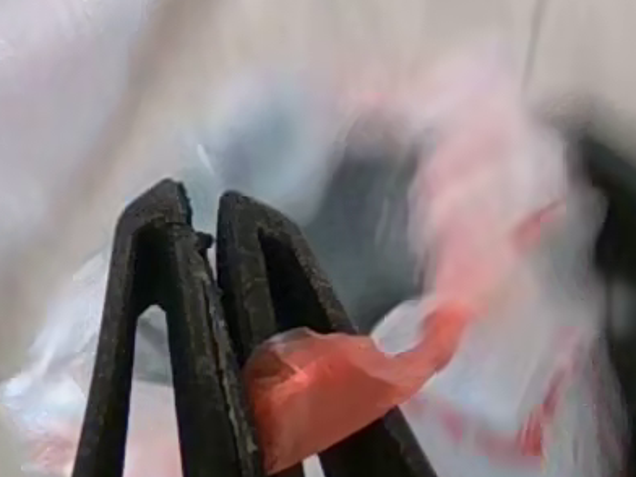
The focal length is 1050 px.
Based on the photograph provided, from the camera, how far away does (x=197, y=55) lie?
0.694 m

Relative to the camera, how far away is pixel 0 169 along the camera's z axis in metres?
0.622

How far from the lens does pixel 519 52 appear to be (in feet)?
2.097

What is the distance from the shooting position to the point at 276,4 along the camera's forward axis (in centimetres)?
68.5

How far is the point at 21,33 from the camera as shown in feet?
1.987

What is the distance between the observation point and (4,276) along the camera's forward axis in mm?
662
